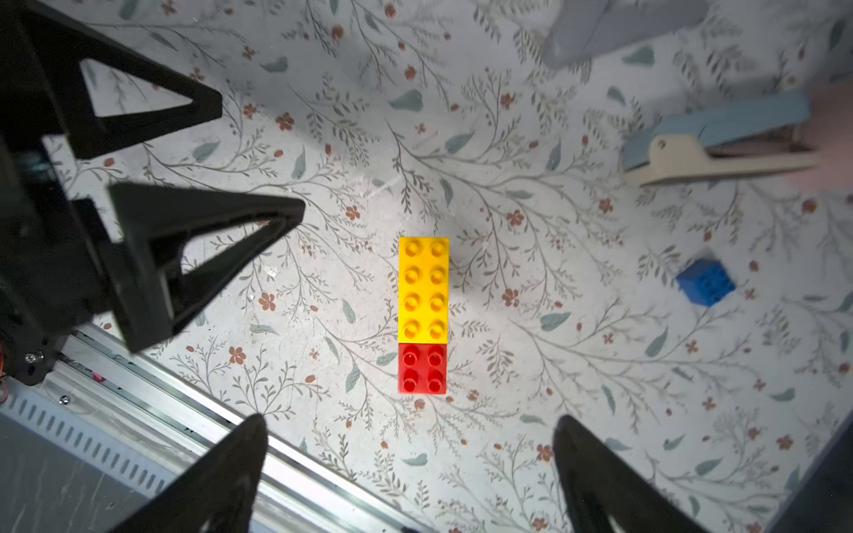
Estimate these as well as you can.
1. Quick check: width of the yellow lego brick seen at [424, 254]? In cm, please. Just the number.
3.1
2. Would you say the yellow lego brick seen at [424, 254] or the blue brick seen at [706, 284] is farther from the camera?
blue brick
